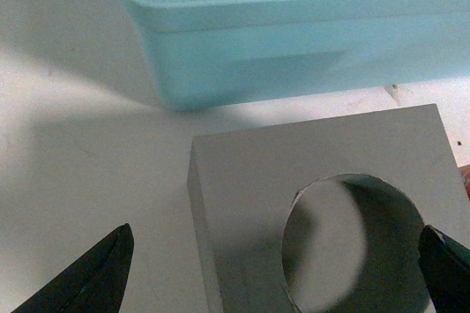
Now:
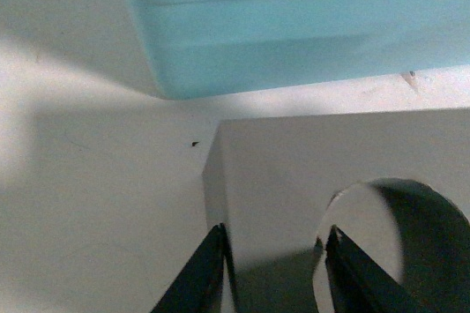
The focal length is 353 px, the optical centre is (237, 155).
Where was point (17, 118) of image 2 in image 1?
[31, 127]
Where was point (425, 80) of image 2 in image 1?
[406, 93]
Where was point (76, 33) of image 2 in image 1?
[85, 49]
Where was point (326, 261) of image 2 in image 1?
on the gripper
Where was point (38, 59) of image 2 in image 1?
[51, 73]
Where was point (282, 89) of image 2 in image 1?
[274, 101]
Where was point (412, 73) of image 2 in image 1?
[394, 86]
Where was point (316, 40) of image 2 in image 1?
[300, 58]
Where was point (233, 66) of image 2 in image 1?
[227, 81]
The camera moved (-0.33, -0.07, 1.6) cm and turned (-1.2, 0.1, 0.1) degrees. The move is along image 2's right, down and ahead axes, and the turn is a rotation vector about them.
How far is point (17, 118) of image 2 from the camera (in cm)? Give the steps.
Same point in image 1: (31, 127)
Lens distortion: small
Without the rotation = (31, 127) rotated by (1.2, -0.1, -0.1) degrees = (30, 120)
Shift in x = 30 - 17 = 13 px
Pixels from centre = 30 - 237 = -207 px
Depth = (focal length * move right - pixels from centre * move ahead) / shift = (353 * (-0.33) - (-207) * 1.6) / 13 = (-116.49 - (-331.2)) / 13 = 214.71 / 13 = 16.5 cm
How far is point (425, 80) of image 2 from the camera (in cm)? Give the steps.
Same point in image 1: (406, 93)
Lens distortion: small
Without the rotation = (406, 93) rotated by (1.2, -0.1, -0.1) degrees = (406, 85)
Shift in x = 406 - 425 = -19 px
Pixels from centre = 406 - 237 = 169 px
Depth = (focal length * move right - pixels from centre * move ahead) / shift = (353 * (-0.33) - 169 * 1.6) / (-19) = (-116.49 - 270.4) / (-19) = -386.89 / (-19) = 20.4 cm
